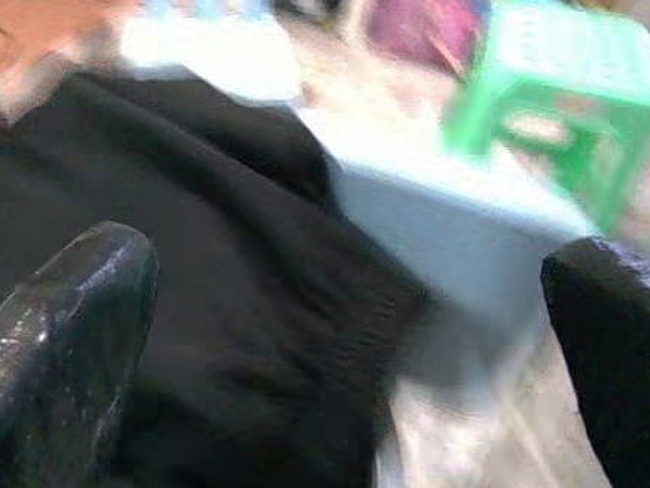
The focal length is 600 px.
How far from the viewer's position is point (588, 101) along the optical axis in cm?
87.0

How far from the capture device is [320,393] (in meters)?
0.24

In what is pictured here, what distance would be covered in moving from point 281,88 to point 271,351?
0.82 meters

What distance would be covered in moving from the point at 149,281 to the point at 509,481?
0.91m

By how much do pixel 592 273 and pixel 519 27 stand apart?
975mm

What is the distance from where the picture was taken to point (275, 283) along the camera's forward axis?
0.875 feet

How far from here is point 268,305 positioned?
0.26 metres

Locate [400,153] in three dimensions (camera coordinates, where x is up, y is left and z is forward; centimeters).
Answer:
(5.4, -4.5, 35.9)

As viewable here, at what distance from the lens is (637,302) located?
0.08 meters

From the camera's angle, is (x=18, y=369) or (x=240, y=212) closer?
(x=18, y=369)

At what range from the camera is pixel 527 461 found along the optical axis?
0.91 metres

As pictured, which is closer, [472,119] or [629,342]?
[629,342]

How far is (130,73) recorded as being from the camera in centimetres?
36.7

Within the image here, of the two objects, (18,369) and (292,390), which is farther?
(292,390)

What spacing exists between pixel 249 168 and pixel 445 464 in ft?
2.38

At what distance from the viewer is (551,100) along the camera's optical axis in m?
0.88

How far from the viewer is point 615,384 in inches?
3.26

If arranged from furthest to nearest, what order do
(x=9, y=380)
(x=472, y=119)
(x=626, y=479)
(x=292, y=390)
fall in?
(x=472, y=119), (x=292, y=390), (x=626, y=479), (x=9, y=380)

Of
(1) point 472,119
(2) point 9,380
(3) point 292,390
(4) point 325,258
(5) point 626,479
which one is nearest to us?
(2) point 9,380

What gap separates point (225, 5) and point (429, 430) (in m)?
0.82

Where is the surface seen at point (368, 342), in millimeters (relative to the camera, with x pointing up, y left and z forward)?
(-43, -18, 263)

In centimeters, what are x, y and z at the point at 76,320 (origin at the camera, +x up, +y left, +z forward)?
(-0.9, 3.0, 7.1)
